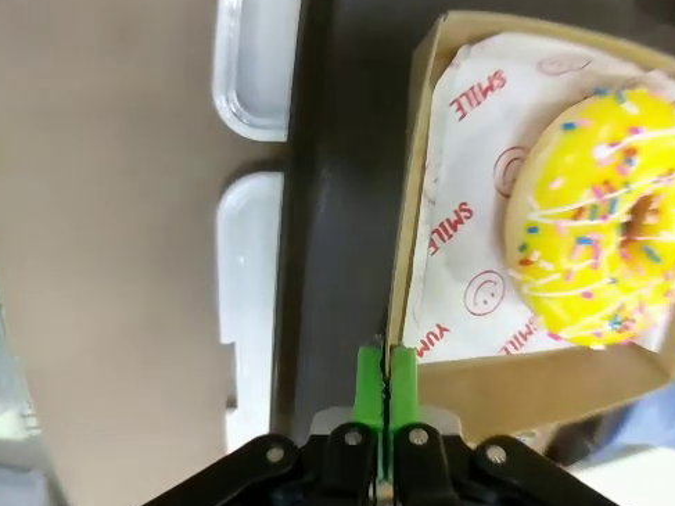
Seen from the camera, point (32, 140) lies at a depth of 40.6 cm.
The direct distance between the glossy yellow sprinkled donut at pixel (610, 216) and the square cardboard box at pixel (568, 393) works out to 7.8 cm.
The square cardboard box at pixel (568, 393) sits 17.6 cm from the camera.
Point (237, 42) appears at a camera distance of 38.6 cm.
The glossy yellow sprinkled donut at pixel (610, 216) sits 13.4 cm from the camera.
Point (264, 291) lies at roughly 50.7 cm from the camera.
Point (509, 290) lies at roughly 16.7 cm from the camera.
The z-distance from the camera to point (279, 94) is 42.2 cm.
